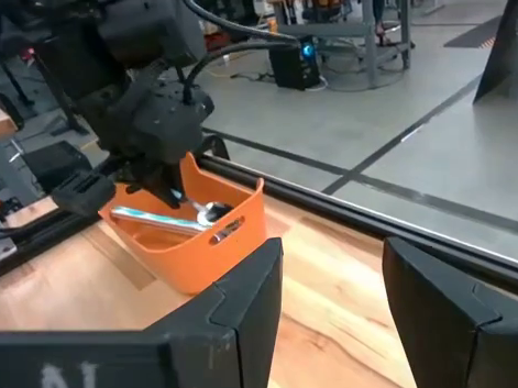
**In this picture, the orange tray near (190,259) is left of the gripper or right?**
left

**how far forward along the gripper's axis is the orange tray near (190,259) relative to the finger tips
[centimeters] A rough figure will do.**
20

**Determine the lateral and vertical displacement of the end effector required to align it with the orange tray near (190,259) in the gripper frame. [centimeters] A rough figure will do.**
12 left / 12 down

